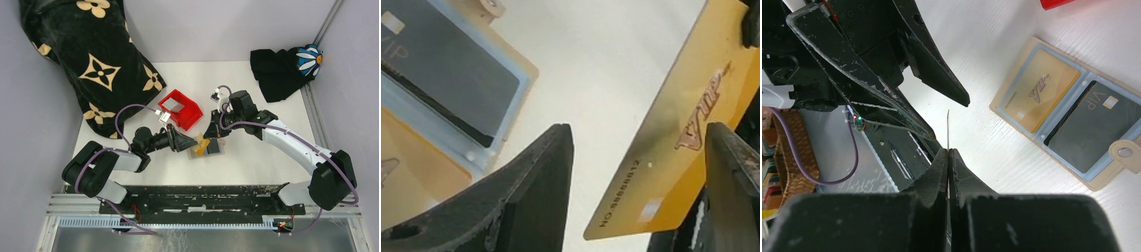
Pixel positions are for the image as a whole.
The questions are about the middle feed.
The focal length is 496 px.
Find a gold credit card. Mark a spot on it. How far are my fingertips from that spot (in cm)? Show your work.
Where the fingertips would meet: pixel (637, 129), depth ≈ 14.9 cm
Gold credit card: pixel (684, 124), depth ≈ 15.5 cm
Forward = object depth - fingertip depth = 15.5 - 14.9 = 0.6 cm
Right of the fingertips ≈ 1.4 cm
Down from the fingertips ≈ -0.1 cm
Straight-line distance = √(forward² + right² + down²) = √(0.6² + 1.4² + (-0.1)²) = 1.5 cm
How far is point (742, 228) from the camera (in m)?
0.09
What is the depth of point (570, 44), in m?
0.36
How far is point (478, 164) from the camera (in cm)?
25.2
